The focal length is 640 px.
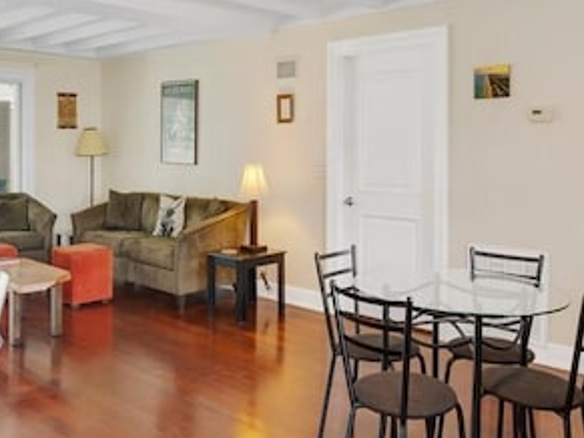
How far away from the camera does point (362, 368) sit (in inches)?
166

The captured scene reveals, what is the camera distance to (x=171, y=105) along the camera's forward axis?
22.1 feet

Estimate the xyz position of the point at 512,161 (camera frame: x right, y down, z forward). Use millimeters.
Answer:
(1433, -387, 4258)

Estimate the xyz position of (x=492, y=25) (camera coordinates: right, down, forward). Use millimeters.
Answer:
(1339, -1303, 4253)

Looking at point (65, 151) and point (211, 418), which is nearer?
point (211, 418)

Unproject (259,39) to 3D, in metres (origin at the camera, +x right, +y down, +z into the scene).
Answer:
(-0.30, -1.66, 5.76)

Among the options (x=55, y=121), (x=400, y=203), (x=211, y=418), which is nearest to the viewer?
(x=211, y=418)

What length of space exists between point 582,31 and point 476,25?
69 cm

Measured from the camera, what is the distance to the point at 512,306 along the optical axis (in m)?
2.67

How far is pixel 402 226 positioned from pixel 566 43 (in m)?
1.73

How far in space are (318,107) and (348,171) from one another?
0.60 meters

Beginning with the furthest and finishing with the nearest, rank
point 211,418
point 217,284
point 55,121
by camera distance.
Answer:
point 55,121, point 217,284, point 211,418

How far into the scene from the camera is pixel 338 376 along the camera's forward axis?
3976 mm

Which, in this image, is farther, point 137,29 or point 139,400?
point 137,29

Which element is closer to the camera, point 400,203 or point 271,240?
point 400,203

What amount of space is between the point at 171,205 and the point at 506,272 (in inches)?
138

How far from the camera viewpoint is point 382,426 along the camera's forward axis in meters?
2.87

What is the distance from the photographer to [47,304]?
565cm

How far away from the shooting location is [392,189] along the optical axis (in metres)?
4.97

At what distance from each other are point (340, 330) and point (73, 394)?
1.73m

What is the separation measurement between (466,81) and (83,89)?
491 centimetres

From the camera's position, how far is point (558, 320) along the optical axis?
425cm

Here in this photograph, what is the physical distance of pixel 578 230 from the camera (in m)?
4.04
